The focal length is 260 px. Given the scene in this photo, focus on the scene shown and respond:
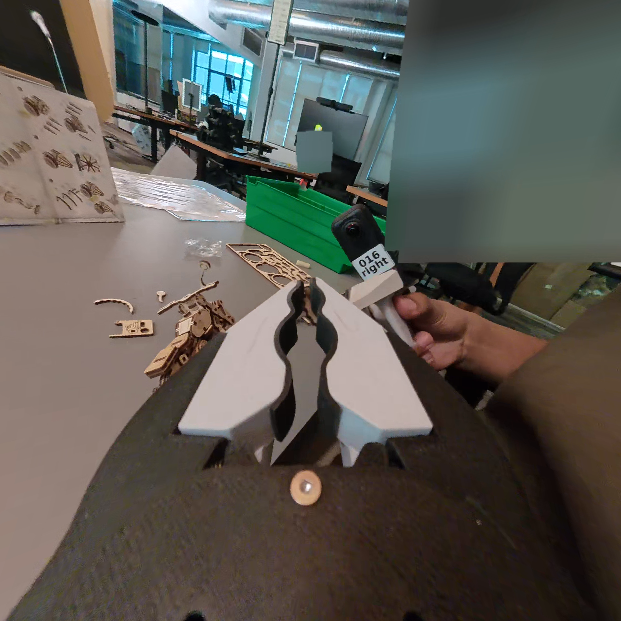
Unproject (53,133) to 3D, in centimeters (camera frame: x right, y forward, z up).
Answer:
(-34.1, 34.5, 23.5)

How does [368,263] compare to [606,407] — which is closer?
[606,407]

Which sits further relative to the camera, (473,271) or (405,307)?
(473,271)

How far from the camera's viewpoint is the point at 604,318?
19.6cm

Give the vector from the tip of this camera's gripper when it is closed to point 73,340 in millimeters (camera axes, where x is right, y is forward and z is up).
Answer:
(-194, 61, -39)

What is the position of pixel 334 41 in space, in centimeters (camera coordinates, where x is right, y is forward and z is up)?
(44.9, 479.5, 494.9)

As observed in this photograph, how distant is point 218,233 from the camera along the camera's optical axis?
51.3 cm

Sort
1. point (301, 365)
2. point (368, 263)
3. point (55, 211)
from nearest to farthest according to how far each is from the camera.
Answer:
point (301, 365) < point (368, 263) < point (55, 211)

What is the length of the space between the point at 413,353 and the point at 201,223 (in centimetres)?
54.4

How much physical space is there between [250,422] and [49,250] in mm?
384

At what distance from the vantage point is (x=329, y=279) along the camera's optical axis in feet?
1.595

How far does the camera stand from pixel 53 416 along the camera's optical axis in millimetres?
164

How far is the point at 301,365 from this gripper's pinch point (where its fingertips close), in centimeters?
14.0

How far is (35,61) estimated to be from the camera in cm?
33.3

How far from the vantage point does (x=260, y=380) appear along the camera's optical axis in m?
0.077

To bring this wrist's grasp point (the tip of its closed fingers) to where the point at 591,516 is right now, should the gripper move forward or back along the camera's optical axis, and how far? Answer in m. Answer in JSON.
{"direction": "back", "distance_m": 0.026}

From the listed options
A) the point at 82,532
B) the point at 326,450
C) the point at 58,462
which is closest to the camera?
the point at 82,532

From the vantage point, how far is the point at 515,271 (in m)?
1.822

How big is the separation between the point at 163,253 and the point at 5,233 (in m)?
0.161

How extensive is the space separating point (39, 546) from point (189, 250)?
0.358 metres

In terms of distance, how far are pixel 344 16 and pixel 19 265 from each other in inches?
256.34

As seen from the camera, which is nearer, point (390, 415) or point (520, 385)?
point (390, 415)

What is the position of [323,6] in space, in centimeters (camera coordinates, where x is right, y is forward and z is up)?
(20.5, 407.5, 475.3)

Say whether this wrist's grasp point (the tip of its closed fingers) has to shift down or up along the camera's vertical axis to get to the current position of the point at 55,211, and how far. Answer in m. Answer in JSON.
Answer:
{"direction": "up", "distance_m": 0.120}

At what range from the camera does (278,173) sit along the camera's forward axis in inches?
113.38

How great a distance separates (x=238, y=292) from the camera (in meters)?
0.353

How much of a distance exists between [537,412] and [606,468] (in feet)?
0.183
